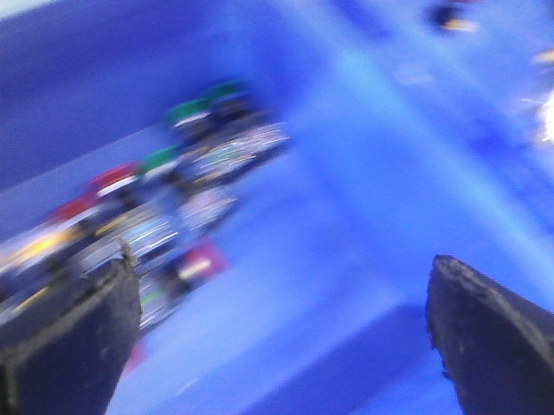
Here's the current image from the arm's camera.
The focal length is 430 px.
From the viewpoint of this shot, is the point at (48,106) under 64 centimetres away?
Answer: Yep.
How far is the point at (367,70) away from the point at (525,17)?
Answer: About 37.6 centimetres.
how much deeper in the frame is the point at (295,210) than the point at (385,108)
Answer: About 12.0 centimetres.
Quick one: depth of the point at (521,278)?
Answer: About 22.1 centimetres.
What's the camera depth reading for the point at (367,70)?
Answer: About 26.0 centimetres.
The point at (45,137) is how far from the camera?
Answer: About 33.5 centimetres.
If I'm looking through this camera, how far away is the point at (525,17)?
Answer: About 51.6 centimetres.
dist the point at (48,106) to the point at (385,108)?
Answer: About 23.9 centimetres.
